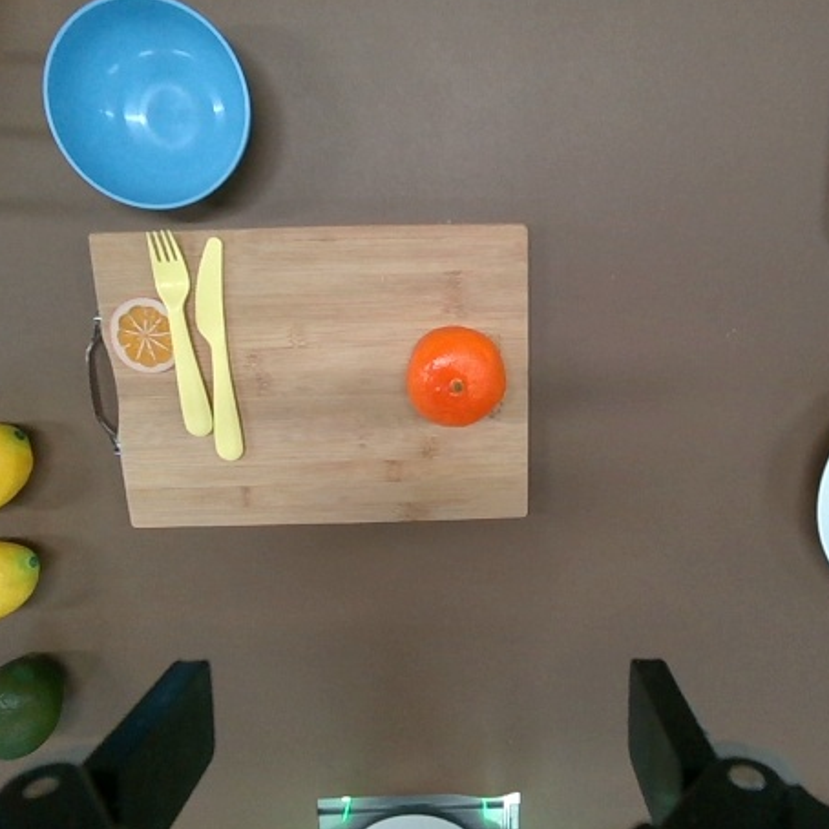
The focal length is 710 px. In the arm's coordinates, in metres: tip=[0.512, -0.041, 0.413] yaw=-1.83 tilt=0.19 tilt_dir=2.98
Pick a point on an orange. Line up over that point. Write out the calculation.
Orange: at (457, 375)
Spot straight below the gripper: (442, 359)
Offset right in the image ≈ 0.010 m
Offset up in the image ≈ -0.011 m
Image right, in the arm's axes = (cos(yaw), sin(yaw)) = (cos(-1.83), sin(-1.83)) = (-0.256, -0.967)
Image up, in the arm's axes = (-sin(yaw), cos(yaw)) = (0.967, -0.256)
Move = offset right · image right + offset up · image up = 0.010 · (-0.256, -0.967) + (-0.011) · (0.967, -0.256) = (-0.013, -0.007) m
Target = tip + move = (0.512, -0.041) + (-0.013, -0.007) = (0.499, -0.048) m
Length of the move = √((-0.013)² + (-0.007)²) = 0.015 m
Lined up already (within 0.02 m)? 0.015 < 0.02, so yes
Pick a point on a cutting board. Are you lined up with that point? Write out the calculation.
Cutting board: at (309, 375)
Spot straight below the gripper: (442, 359)
Offset right in the image ≈ -0.106 m
Offset up in the image ≈ -0.022 m
Image right, in the arm's axes = (cos(yaw), sin(yaw)) = (cos(-1.83), sin(-1.83)) = (-0.256, -0.967)
Image up, in the arm's axes = (-sin(yaw), cos(yaw)) = (0.967, -0.256)
Move = offset right · image right + offset up · image up = -0.106 · (-0.256, -0.967) + (-0.022) · (0.967, -0.256) = (0.006, 0.108) m
Target = tip + move = (0.512, -0.041) + (0.006, 0.108) = (0.518, 0.067) m
Length of the move = √(0.006² + 0.108²) = 0.108 m
Lined up (within 0.02 m)? 0.108 ≥ 0.02, so no
